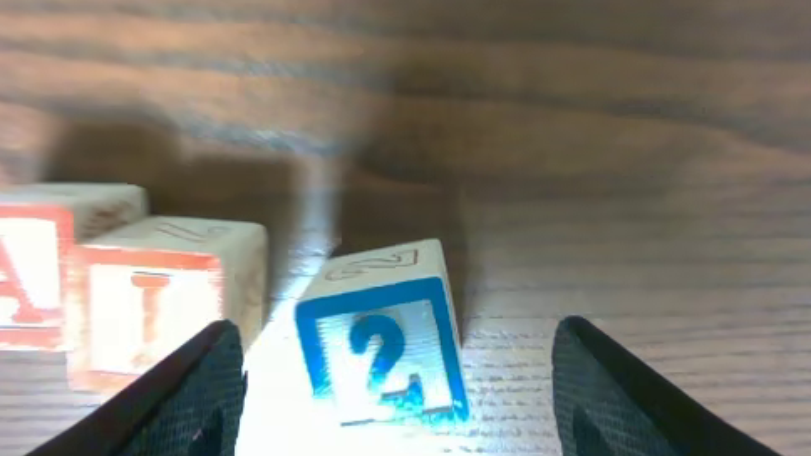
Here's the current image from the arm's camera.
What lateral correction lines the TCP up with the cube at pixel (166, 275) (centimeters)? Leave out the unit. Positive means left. 4.3
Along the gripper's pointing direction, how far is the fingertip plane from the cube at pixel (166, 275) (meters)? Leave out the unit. 0.014
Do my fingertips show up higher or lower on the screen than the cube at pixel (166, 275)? lower
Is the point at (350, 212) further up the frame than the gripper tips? yes
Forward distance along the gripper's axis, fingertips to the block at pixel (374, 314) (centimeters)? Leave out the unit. 0.9
